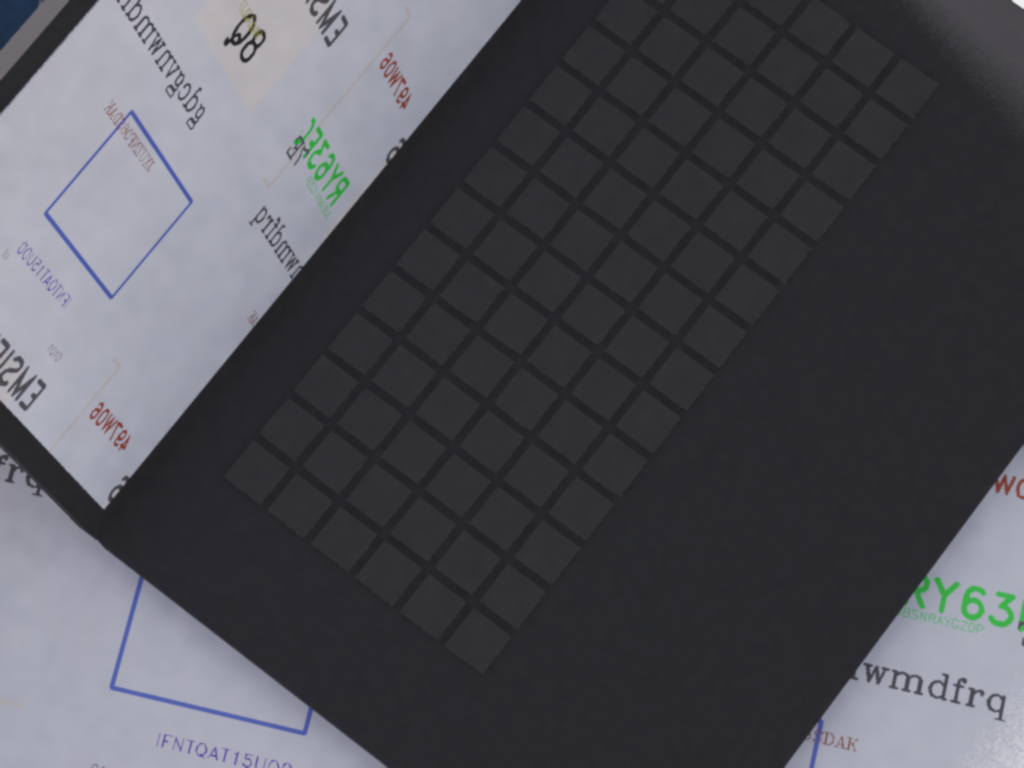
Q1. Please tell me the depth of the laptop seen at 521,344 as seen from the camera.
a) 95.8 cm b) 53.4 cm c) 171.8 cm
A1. a

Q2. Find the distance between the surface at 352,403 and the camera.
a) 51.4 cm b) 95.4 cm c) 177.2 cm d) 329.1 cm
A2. b

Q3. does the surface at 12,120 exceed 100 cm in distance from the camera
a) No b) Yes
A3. a

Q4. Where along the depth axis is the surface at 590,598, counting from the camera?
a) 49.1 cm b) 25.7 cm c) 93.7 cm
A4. c

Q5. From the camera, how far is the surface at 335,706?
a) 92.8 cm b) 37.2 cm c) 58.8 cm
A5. a

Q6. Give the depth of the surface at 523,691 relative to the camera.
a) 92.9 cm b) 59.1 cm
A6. a

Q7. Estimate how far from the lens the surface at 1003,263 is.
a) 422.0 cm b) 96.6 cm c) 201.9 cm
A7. b

